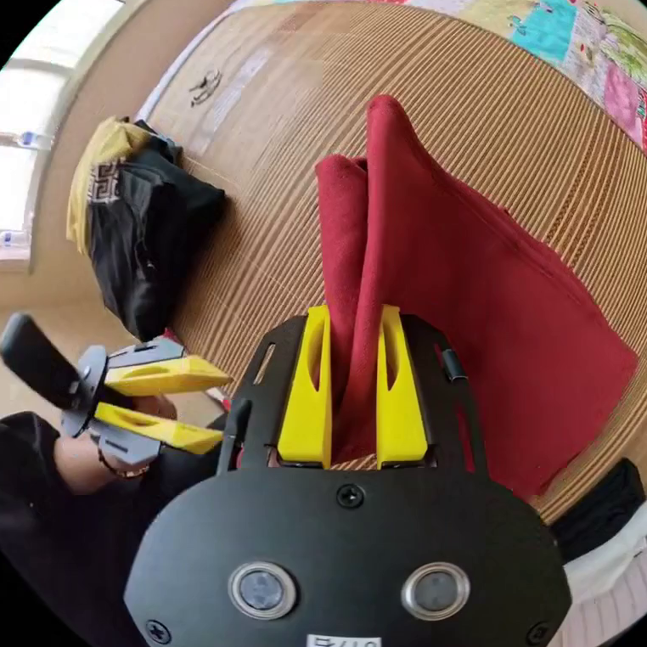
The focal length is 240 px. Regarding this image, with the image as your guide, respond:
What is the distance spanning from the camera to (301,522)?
41 mm

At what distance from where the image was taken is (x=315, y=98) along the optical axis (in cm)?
26.6

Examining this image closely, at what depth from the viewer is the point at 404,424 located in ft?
0.214

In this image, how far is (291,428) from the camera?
6.8 cm

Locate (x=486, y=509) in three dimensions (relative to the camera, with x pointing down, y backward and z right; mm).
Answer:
(44, -37, 36)

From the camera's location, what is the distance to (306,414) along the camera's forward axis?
7.1 centimetres

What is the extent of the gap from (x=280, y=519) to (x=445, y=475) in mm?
39

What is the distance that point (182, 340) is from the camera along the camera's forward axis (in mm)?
417

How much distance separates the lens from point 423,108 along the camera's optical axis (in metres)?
0.212

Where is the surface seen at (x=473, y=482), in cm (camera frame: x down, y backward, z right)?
(3.9, -4.3, 3.5)

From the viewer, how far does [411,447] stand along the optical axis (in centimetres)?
5.9

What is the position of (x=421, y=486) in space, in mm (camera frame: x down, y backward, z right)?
(38, -45, 22)

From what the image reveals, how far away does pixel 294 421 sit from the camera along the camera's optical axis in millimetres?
70
